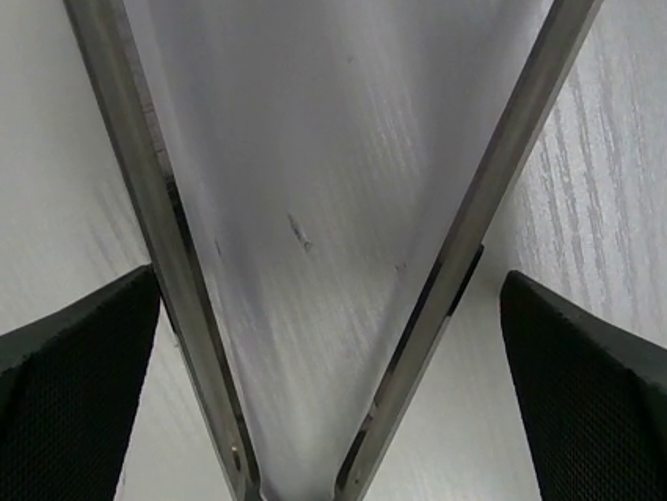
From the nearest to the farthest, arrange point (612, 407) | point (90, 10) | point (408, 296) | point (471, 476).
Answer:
point (612, 407), point (90, 10), point (408, 296), point (471, 476)

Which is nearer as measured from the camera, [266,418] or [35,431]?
[35,431]

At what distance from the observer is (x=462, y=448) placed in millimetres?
176

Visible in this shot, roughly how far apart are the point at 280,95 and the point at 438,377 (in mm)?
85

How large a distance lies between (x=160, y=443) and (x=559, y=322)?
4.86 inches

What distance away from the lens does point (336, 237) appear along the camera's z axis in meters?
0.151

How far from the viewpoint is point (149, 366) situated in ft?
0.562

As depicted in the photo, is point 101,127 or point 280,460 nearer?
point 101,127

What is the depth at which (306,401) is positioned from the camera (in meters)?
0.173

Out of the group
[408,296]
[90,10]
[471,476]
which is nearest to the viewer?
[90,10]

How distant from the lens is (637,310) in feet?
0.505

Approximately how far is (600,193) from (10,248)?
5.80 inches

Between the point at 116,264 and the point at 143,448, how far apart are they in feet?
0.197

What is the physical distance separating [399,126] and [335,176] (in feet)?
0.063

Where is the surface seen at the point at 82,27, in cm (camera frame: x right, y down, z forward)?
(-5.6, -5.0, 13.4)

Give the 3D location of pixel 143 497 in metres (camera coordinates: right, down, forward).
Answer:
(-0.058, 0.075, 0.192)

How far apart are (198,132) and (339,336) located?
63 millimetres

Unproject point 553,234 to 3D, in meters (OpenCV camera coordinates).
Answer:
(0.053, -0.004, 0.147)

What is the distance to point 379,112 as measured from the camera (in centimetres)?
13.7

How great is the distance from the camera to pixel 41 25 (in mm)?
135

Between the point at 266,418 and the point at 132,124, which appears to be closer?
the point at 132,124

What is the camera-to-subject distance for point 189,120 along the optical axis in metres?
0.141

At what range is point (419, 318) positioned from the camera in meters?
0.159
